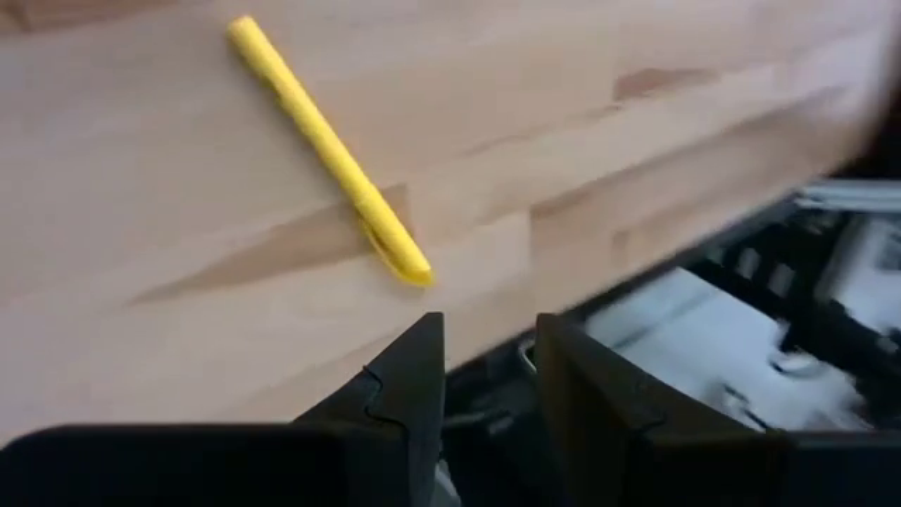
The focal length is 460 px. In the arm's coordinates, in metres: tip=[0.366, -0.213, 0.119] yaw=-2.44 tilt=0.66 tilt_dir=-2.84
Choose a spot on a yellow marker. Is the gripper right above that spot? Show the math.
Yellow marker: pixel (327, 145)
Where the gripper would land: (314, 177)
Gap right in the picture ≈ 0.006 m
Gap up in the picture ≈ 0.015 m
Picture right, in the arm's axes = (cos(yaw), sin(yaw)) = (cos(-2.44), sin(-2.44)) = (-0.764, -0.645)
Picture up, in the arm's axes = (-sin(yaw), cos(yaw)) = (0.645, -0.764)
Move = gap right × picture right + gap up × picture up = 0.006 × (-0.764, -0.645) + 0.015 × (0.645, -0.764) = (0.005, -0.015) m
Goal = tip + move = (0.366, -0.213) + (0.005, -0.015) = (0.371, -0.228) m
Distance to move = √(0.005² + (-0.015)²) = 0.016 m
Lined up (within 0.02 m)? 0.016 < 0.02, so yes
